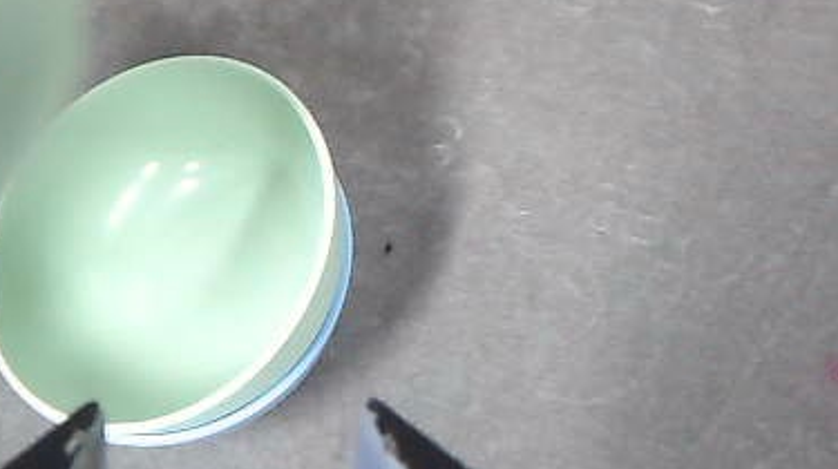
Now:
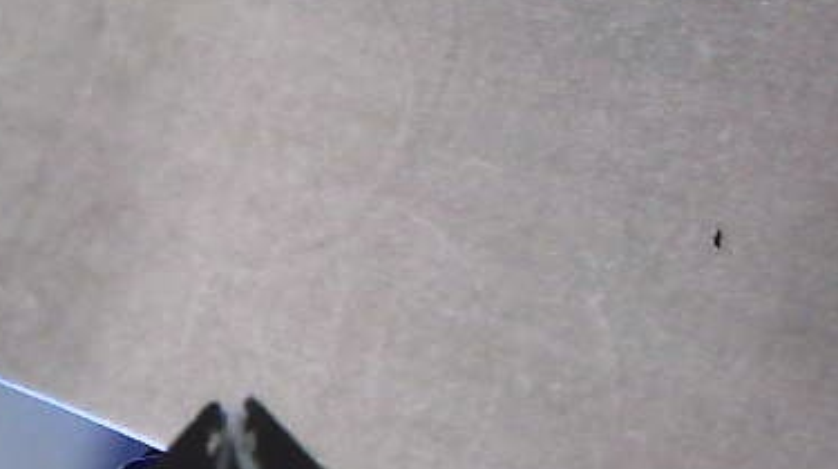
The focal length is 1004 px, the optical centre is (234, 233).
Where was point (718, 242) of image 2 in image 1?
out of view
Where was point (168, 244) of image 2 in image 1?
out of view
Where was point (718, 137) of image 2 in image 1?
out of view
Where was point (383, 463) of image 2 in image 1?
out of view
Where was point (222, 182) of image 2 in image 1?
out of view
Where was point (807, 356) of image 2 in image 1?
out of view
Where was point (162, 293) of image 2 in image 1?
out of view
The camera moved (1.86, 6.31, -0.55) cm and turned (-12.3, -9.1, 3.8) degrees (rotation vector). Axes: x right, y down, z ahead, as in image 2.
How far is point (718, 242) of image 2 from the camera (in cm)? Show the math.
In image 1: out of view, so can't triangulate
Depth by eye ≈ 32.3 cm
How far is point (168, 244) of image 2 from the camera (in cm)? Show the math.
In image 1: out of view, so can't triangulate
Depth by eye ≈ 39.4 cm
